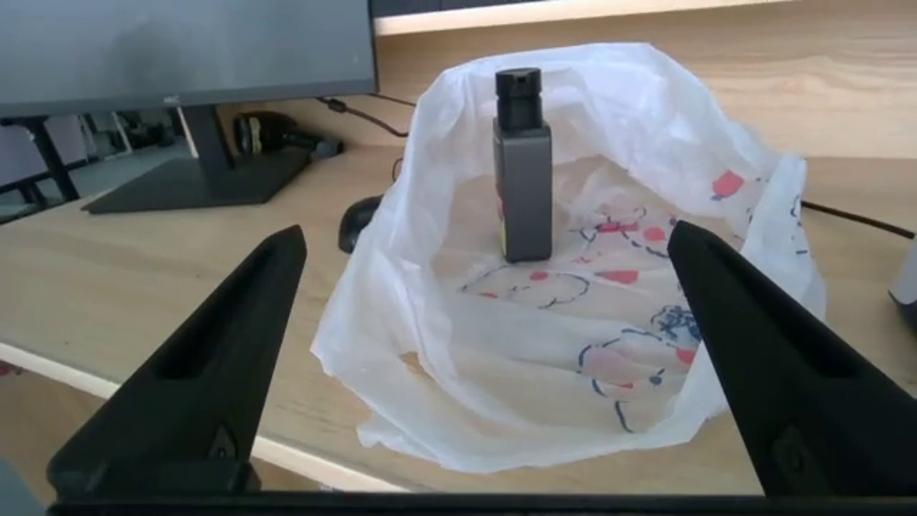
Quick question, how long is the dark grey pump bottle at (x=522, y=169)? Answer in millimetres. Digits only.
140
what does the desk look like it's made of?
light-coloured wood
More than 17 mm wide: is that true of the dark grey pump bottle at (x=522, y=169)? Answer yes or no.
yes
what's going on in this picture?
a two-fingered gripper is facing an open plastic bag with something dark inside it, on a wooden desk near a monitor.
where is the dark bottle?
it's inside the open white bag.
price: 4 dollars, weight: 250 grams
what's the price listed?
the price is 4 dollars.
